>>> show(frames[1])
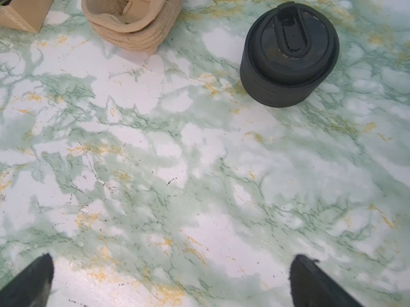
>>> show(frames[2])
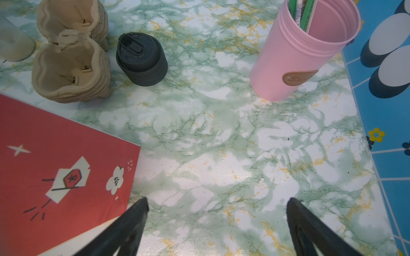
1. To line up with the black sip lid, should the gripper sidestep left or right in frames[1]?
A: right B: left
A
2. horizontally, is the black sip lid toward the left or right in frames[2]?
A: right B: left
B
